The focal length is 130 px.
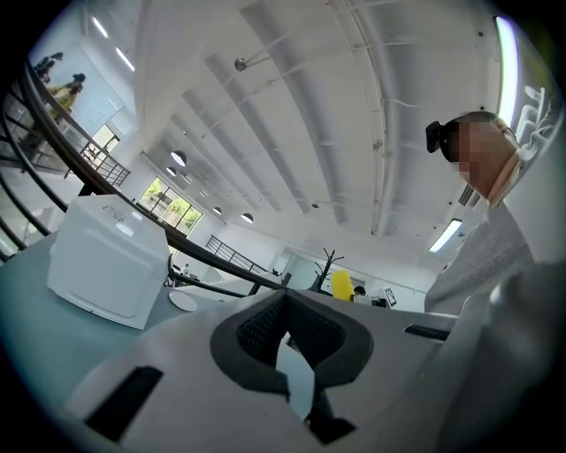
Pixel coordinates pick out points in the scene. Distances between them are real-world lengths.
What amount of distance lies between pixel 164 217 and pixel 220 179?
12.058ft

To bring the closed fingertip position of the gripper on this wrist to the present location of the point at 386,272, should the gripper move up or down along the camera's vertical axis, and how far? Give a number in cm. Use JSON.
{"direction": "down", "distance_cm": 132.2}

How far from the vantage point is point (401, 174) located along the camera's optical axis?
191.0 cm

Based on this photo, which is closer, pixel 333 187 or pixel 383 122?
pixel 383 122

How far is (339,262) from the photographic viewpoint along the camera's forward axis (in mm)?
4009

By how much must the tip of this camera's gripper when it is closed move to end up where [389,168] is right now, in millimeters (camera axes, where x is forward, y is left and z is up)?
(1702, -1765, 1007)

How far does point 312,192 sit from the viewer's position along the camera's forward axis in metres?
4.033

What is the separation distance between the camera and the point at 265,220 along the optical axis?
6.262 meters

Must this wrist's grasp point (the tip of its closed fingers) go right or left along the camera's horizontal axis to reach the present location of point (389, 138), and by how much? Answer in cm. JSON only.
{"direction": "right", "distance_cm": 152.7}

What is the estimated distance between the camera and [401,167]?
5.947ft

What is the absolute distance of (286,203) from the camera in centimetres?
538.5

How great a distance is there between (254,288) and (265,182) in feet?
13.998

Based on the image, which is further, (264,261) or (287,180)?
(264,261)

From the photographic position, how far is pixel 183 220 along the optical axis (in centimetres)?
628.0

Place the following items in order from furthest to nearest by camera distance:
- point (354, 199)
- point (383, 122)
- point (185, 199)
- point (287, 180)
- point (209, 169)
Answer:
point (185, 199) > point (209, 169) > point (287, 180) > point (354, 199) > point (383, 122)

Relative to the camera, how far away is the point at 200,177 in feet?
19.385

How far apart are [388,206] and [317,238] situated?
2678 mm

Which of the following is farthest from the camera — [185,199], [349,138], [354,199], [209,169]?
[185,199]

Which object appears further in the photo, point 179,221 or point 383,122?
point 179,221

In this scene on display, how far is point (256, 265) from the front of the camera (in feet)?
17.382

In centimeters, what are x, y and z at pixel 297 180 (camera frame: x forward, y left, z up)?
(392.1, -40.5, 136.7)

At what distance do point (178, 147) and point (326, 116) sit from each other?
20.108 feet

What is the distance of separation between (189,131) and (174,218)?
457.1 centimetres

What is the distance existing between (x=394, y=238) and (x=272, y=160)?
14.028 feet

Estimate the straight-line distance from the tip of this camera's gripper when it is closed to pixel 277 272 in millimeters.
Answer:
5888

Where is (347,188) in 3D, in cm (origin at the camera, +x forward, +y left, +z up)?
(310.9, -157.3, 90.8)

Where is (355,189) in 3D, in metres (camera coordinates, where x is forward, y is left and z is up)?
(2.990, -1.729, 0.864)
